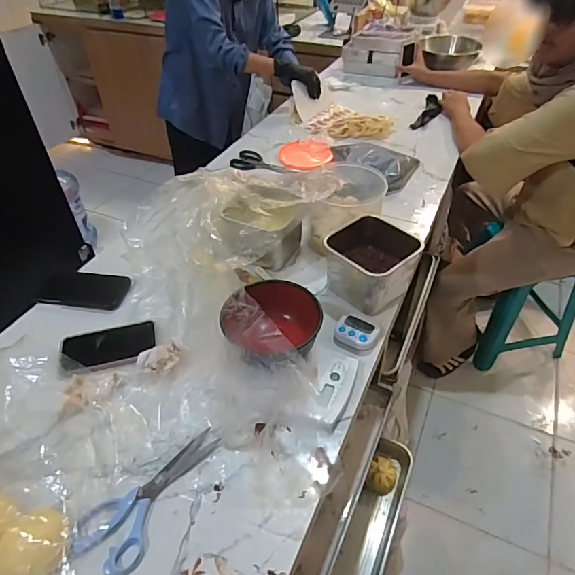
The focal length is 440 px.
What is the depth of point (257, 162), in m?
1.139
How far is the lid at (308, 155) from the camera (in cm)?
117.9
